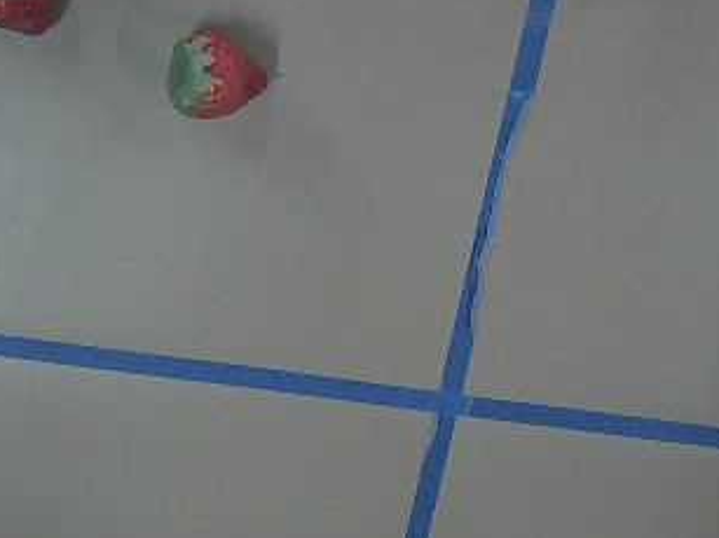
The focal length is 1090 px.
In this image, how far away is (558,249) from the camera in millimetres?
437

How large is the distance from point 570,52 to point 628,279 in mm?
98

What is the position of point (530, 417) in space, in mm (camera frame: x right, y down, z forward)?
(72, 62, 466)

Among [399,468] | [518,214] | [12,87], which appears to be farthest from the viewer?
[399,468]

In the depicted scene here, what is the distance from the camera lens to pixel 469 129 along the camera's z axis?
416mm

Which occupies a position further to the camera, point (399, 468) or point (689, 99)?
point (399, 468)

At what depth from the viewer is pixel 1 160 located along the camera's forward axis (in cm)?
40.9

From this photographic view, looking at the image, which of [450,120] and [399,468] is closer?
[450,120]

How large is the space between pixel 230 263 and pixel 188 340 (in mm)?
38

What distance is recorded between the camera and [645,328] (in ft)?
1.488

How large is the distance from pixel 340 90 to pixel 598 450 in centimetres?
19.4

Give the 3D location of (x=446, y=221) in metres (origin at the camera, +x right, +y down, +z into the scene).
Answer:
(0.034, -0.019, 0.430)

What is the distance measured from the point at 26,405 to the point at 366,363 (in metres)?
0.141

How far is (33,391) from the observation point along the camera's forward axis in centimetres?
44.8

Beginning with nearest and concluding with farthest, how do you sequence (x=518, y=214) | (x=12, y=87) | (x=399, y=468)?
(x=12, y=87), (x=518, y=214), (x=399, y=468)

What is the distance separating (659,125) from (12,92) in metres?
0.246

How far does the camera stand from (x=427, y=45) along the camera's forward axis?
0.402m

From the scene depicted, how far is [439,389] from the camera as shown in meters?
0.459

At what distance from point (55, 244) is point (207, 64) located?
0.104 meters

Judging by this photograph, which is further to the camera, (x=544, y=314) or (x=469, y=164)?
(x=544, y=314)

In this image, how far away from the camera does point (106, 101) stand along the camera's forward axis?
403 mm

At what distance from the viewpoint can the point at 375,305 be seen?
1.450ft

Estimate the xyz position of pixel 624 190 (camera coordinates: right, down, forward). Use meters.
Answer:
(0.104, -0.031, 0.429)
